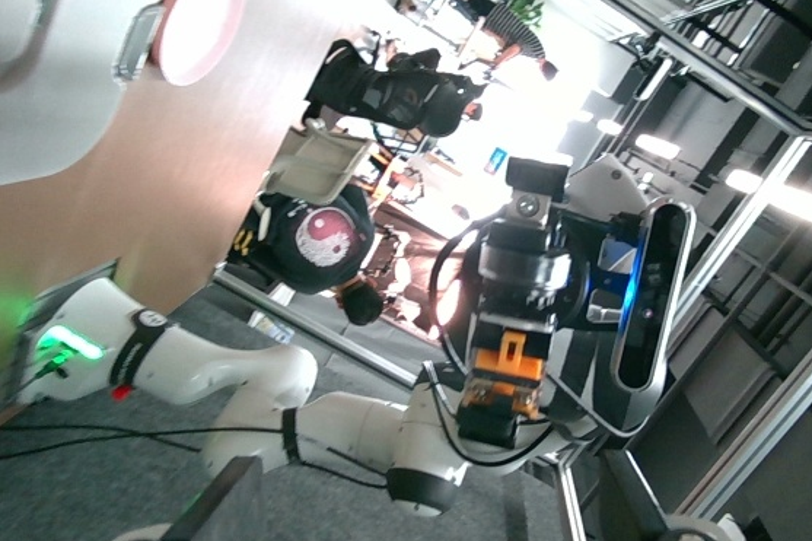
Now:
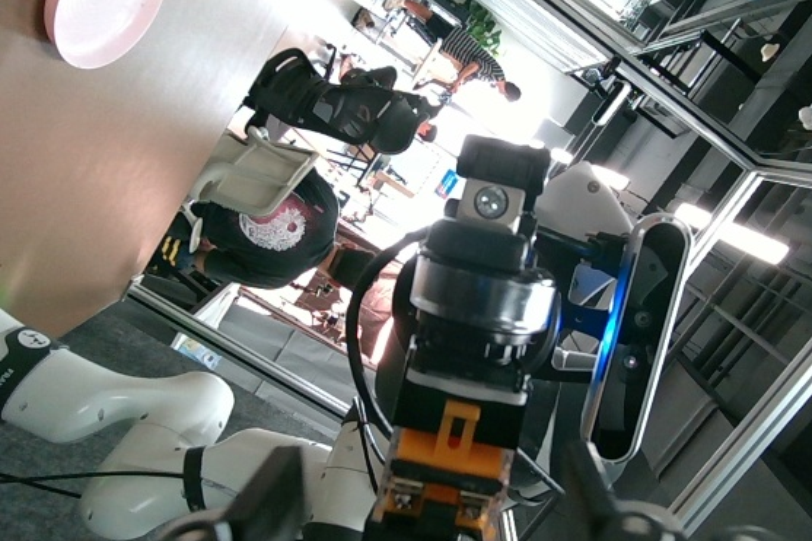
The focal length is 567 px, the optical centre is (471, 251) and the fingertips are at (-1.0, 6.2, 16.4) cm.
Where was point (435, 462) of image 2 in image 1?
[499, 369]
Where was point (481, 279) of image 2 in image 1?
[522, 256]
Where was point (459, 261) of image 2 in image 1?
[508, 246]
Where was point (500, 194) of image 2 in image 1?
[534, 200]
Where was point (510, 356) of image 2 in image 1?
[543, 304]
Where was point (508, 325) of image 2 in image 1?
[540, 285]
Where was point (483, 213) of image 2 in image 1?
[522, 213]
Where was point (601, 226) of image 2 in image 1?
[622, 207]
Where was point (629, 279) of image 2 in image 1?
[643, 248]
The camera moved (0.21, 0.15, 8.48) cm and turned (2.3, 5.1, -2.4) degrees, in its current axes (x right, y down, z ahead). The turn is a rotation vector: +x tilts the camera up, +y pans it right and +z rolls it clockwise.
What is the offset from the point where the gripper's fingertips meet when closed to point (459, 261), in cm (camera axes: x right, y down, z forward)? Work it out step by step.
Same point in image 1: (508, 246)
Lens distortion: small
Corrected for the turn = (508, 246) rotated by (-2.3, -5.1, 2.4) degrees = (457, 269)
Shift in y = 269 − 261 = 8 px, too small to triangulate
Depth by eye ≈ 18.3 cm
Right of the camera = (x − centre x) × depth / focal length = (459 − 471) × 18.3 / 567 = -0.4 cm
Down from the camera = (y − centre y) × depth / focal length = (261 − 251) × 18.3 / 567 = 0.3 cm
From the fingertips = (right, down, depth) − fingertips = (-0.4, 0.3, 18.3) − (-1.0, 6.2, 16.4) = (0.6, -5.9, 1.9) cm
Between the fingers? no
